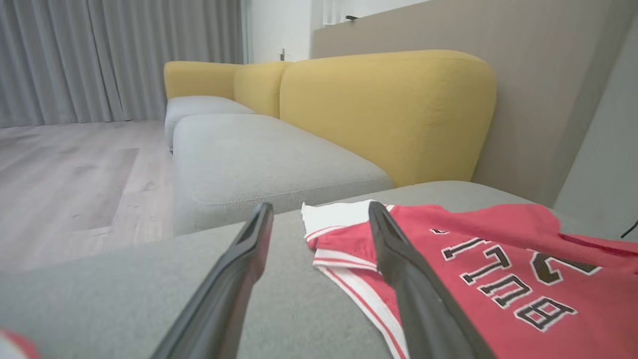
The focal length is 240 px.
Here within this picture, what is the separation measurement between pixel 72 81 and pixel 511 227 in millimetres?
3734

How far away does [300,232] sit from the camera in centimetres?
32.6

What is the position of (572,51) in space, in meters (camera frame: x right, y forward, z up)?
(0.661, 0.593, 0.366)

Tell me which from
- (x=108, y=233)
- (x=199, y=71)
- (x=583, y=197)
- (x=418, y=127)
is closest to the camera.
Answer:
(x=418, y=127)

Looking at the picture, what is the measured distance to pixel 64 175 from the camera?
131.4cm

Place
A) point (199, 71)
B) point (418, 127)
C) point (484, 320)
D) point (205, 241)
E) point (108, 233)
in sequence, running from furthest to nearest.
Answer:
point (199, 71), point (108, 233), point (418, 127), point (205, 241), point (484, 320)

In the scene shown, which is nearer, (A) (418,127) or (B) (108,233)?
(A) (418,127)

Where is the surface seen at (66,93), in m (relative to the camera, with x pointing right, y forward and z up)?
(-2.673, 2.427, 1.031)

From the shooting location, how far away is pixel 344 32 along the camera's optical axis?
137.8 centimetres

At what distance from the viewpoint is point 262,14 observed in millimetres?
2348

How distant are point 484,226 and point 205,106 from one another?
70.55 inches

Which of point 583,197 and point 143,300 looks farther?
point 583,197

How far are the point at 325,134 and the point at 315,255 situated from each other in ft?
2.865

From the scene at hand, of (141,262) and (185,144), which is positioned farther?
(185,144)

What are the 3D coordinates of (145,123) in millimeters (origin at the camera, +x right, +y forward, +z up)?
(-1905, 2621, 736)

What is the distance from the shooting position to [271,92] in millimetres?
1572

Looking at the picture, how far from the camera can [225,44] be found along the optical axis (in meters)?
3.007

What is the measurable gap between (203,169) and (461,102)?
69.6cm

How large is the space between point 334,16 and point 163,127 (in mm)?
2044

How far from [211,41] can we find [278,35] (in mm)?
1334

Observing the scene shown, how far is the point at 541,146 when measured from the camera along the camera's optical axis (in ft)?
2.254

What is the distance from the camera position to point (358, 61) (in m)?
0.900

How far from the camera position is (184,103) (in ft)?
5.816
